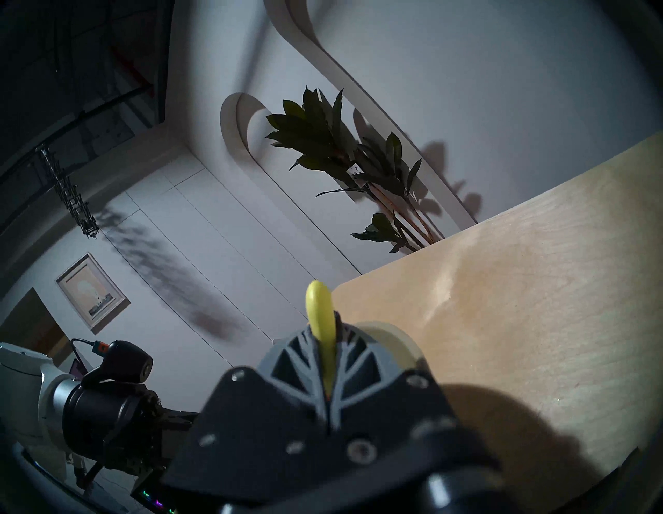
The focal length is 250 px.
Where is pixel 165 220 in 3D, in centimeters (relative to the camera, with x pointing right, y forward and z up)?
(-153.1, 225.1, 33.5)

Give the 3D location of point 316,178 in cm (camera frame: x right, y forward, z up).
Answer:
(-9.4, 206.8, 64.3)

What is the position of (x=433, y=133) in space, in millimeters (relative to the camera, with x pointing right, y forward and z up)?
(590, 1343, 687)

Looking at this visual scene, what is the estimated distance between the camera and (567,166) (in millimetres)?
1002

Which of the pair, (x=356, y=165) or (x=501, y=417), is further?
(x=356, y=165)

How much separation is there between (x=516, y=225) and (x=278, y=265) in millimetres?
2454

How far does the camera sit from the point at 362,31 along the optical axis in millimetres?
1185

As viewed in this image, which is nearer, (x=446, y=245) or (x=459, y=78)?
(x=446, y=245)

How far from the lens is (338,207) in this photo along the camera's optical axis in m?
2.119

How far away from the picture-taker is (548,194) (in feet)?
0.917

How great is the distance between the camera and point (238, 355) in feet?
7.218

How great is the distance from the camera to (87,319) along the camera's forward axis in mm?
1725

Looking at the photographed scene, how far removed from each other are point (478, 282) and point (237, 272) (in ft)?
7.841

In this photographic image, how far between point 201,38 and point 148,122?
220.6cm

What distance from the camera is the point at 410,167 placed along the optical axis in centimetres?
140.8

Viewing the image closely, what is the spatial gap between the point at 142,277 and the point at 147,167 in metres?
1.121

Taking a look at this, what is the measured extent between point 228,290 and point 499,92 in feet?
8.023

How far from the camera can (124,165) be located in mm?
2193

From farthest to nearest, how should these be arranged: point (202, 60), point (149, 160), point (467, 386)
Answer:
1. point (149, 160)
2. point (202, 60)
3. point (467, 386)

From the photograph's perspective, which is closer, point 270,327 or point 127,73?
point 270,327

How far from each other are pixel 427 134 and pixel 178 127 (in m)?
2.512

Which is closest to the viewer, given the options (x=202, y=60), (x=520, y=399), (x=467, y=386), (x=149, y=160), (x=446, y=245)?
(x=520, y=399)

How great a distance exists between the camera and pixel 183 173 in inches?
96.64
